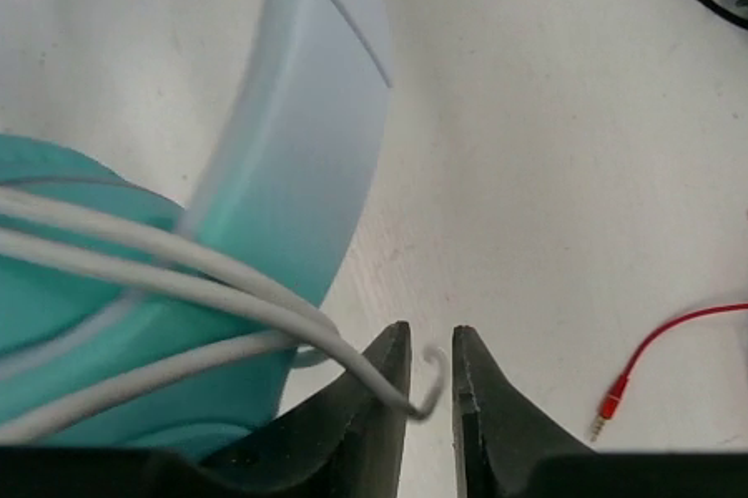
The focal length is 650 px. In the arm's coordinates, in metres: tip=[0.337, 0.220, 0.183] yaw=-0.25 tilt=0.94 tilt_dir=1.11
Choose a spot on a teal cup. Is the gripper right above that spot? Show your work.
Teal cup: pixel (25, 294)
Where the gripper would land: (348, 312)
Offset right in the image ≈ -0.062 m
Offset up in the image ≈ 0.011 m
Image right, in the arm's axes = (cos(yaw), sin(yaw)) = (cos(-0.25), sin(-0.25)) = (0.969, -0.247)
Image up, in the arm's axes = (-sin(yaw), cos(yaw)) = (0.247, 0.969)
Move = offset right * image right + offset up * image up = -0.062 * (0.969, -0.247) + 0.011 * (0.247, 0.969) = (-0.057, 0.026) m
New position = tip + move = (0.337, 0.220) + (-0.057, 0.026) = (0.280, 0.246) m
Distance to move = sqrt((-0.057)^2 + 0.026^2) = 0.063 m
Lined up (within 0.02 m)? 0.063 >= 0.02, so no
